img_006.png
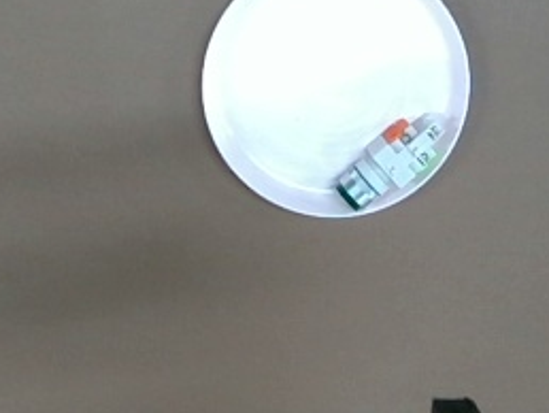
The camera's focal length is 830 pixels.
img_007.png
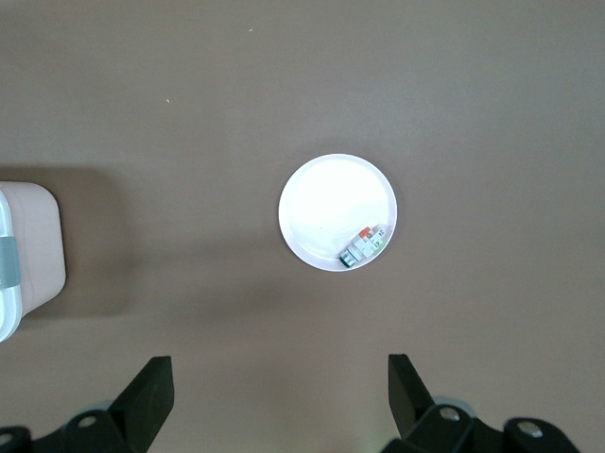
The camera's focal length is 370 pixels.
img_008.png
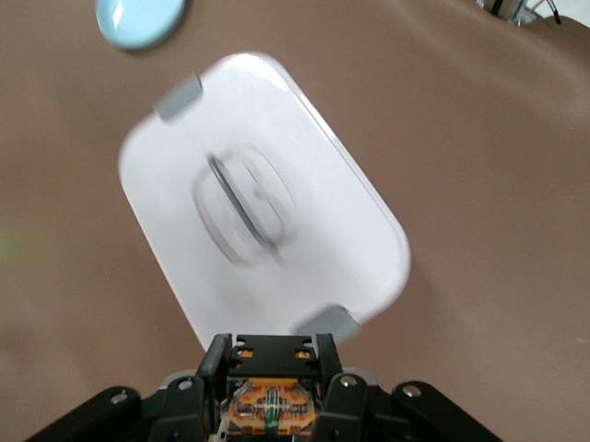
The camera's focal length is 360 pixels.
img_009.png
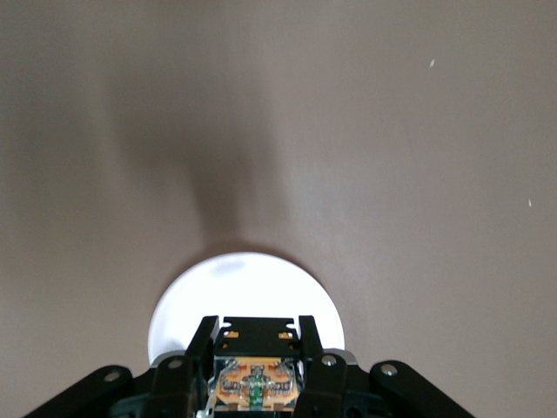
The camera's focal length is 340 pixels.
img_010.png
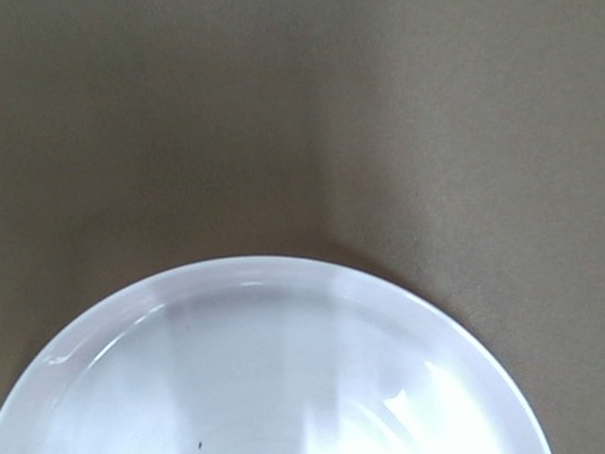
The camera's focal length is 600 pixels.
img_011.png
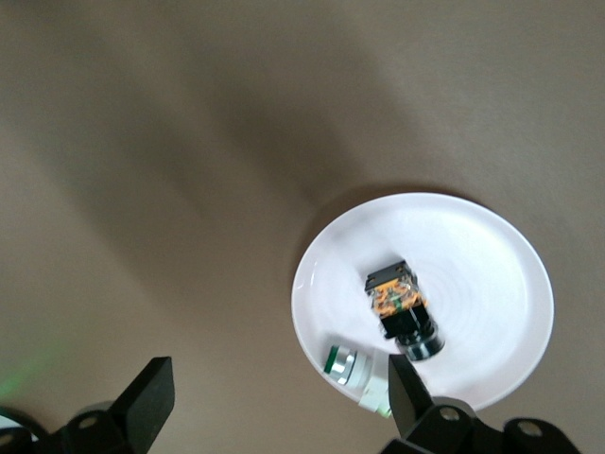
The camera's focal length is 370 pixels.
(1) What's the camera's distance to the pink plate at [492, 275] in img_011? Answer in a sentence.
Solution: It's about 10.2 in away.
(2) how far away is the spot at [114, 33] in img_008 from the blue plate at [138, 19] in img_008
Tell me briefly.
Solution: Best guess: 2.1 in.
